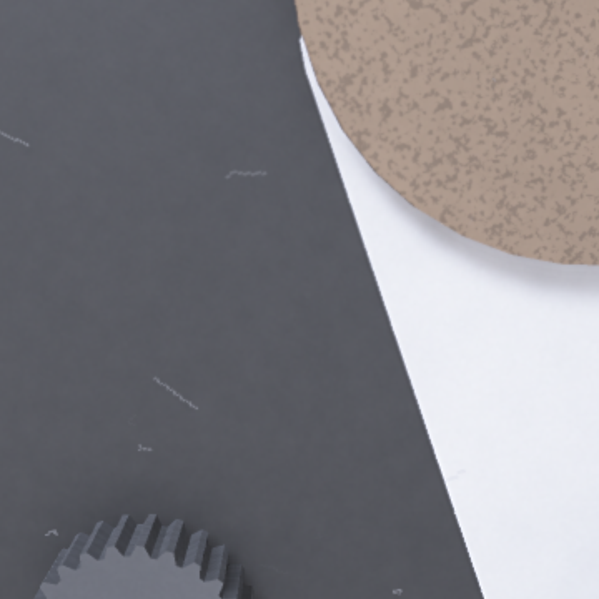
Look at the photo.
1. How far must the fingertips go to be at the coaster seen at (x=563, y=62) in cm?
Straight-line range from the fingertips to the coaster: 7cm.
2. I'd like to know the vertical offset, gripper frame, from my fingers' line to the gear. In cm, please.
In the tool frame, the up-or-down offset from the tool line to the gear is 2cm down.
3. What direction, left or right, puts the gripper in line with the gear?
Relative to the end effector, the gear falls on the left.
